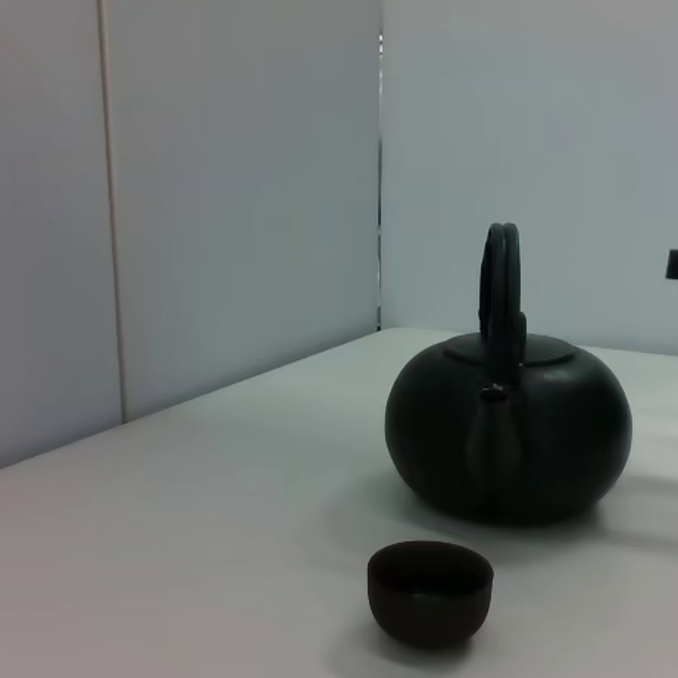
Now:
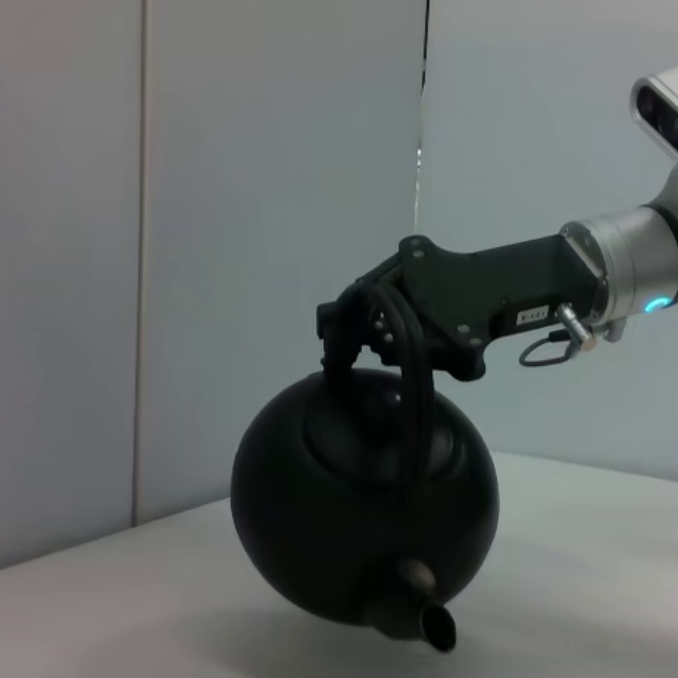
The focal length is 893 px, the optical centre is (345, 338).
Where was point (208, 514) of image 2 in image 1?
[195, 408]
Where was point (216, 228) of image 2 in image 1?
[182, 125]
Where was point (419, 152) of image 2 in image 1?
[381, 36]
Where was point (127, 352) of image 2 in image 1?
[103, 254]
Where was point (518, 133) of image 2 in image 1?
[481, 11]
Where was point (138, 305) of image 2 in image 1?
[111, 206]
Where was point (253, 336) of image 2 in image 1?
[226, 233]
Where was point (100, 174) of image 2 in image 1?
[62, 73]
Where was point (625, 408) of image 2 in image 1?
[592, 285]
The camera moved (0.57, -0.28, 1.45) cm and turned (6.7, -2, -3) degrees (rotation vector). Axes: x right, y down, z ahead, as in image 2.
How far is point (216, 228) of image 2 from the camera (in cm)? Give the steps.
Match in image 1: (182, 125)
Lens distortion: small
Without the rotation = (182, 125) rotated by (-6.7, 2, 3) degrees = (225, 227)
Parallax in x = 225 - 216 = 9 px, too small to triangulate
Estimated depth ≈ 68.6 cm
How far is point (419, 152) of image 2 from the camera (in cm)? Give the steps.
Match in image 1: (381, 36)
Lens distortion: small
Without the rotation = (381, 36) rotated by (-6.7, 2, 3) degrees = (423, 151)
Parallax in x = 423 - 419 = 4 px, too small to triangulate
Estimated depth ≈ 95.7 cm
